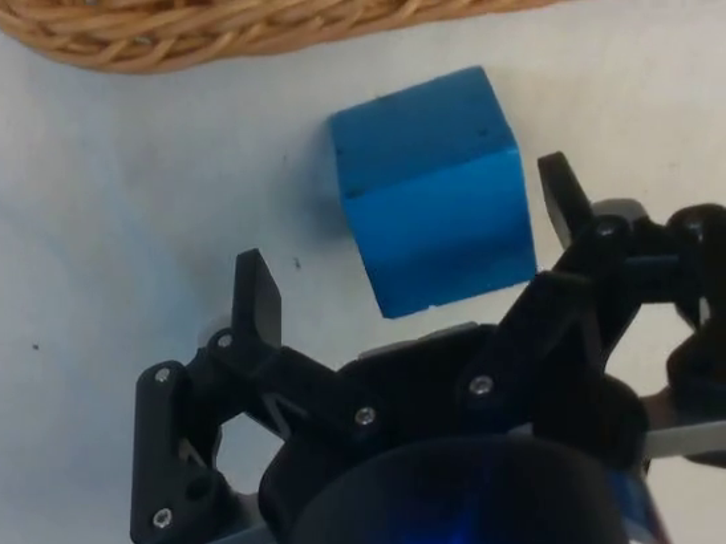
**Please work out how wide the blue block is.**
around 1.9 in

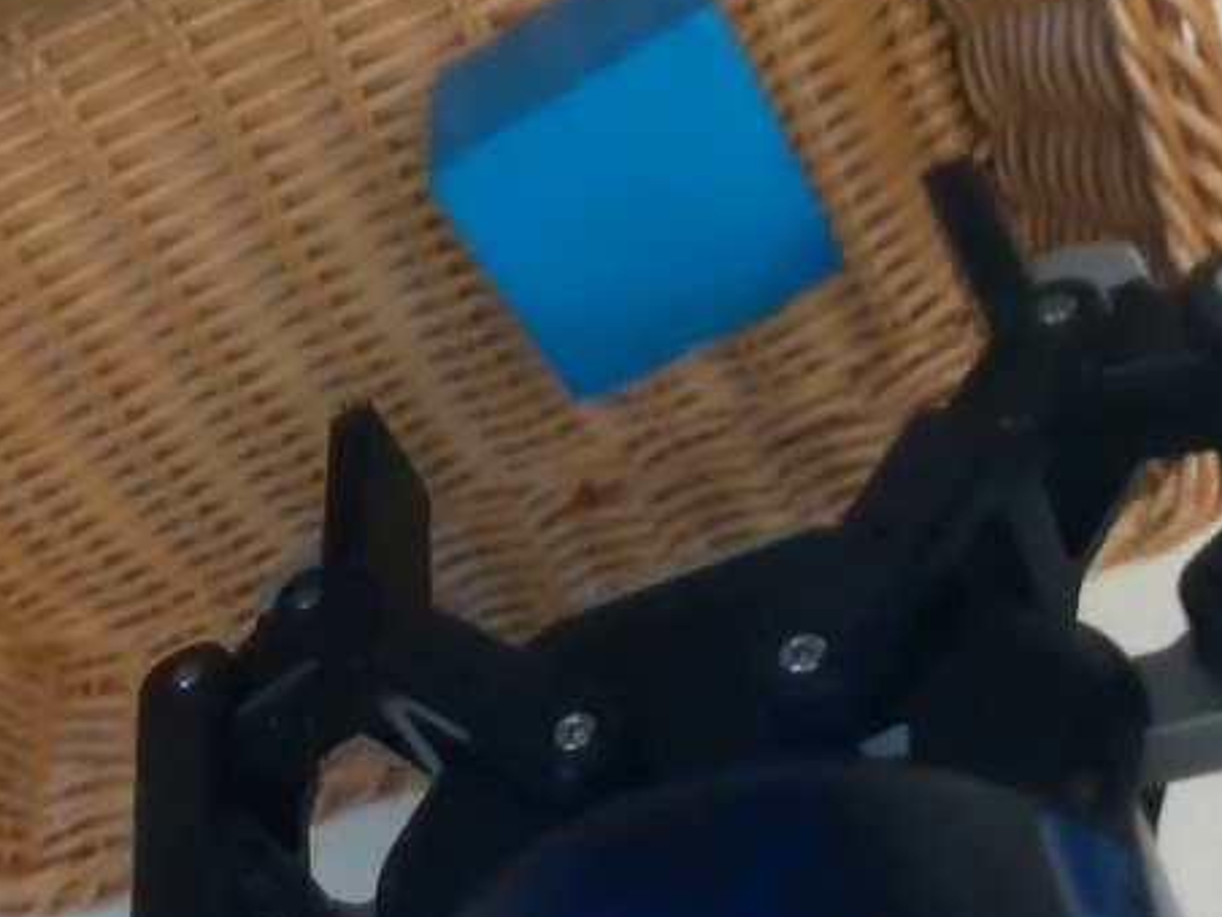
**Please work out how wide the blue cube is.**
around 2.0 in

